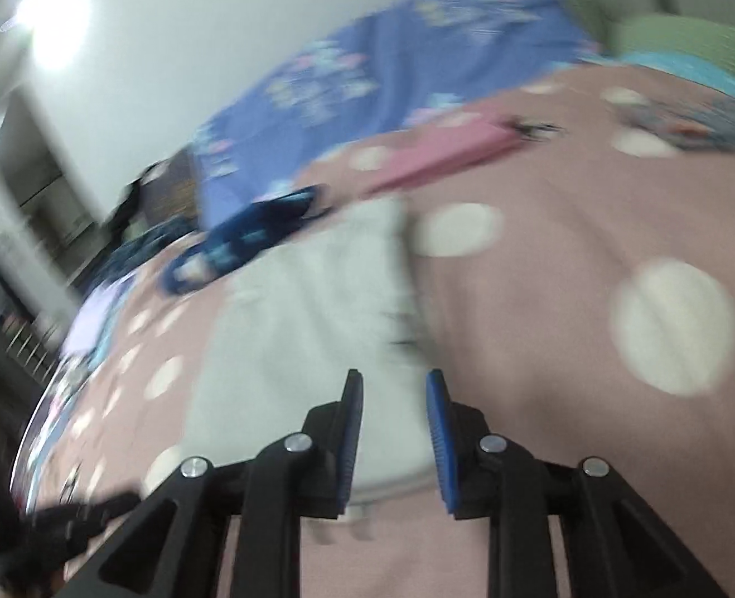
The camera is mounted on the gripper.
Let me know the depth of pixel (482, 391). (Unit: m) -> 0.163 metres.
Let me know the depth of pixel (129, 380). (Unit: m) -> 0.436 metres.
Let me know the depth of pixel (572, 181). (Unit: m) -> 0.223 metres.
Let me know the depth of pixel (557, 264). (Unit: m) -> 0.182 metres.
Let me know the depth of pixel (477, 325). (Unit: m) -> 0.191 metres.
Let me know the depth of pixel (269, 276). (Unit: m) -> 0.404 metres.
